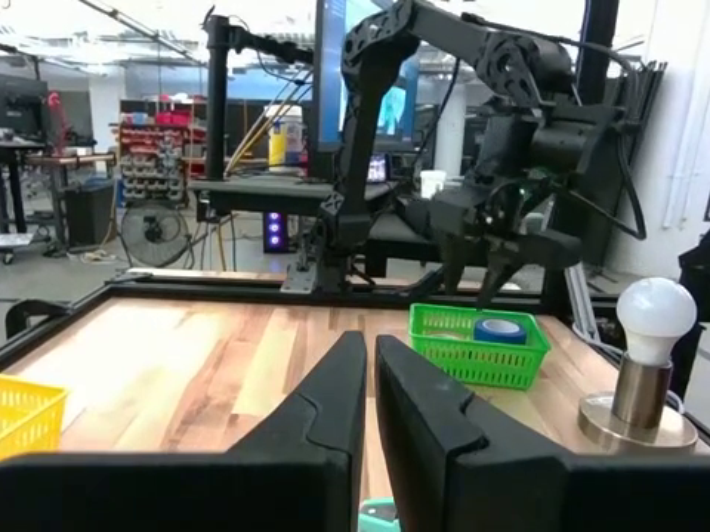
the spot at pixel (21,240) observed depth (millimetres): 3469
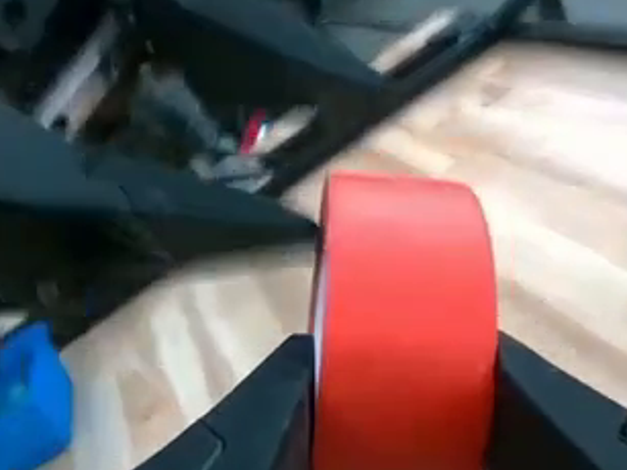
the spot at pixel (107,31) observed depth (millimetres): 171
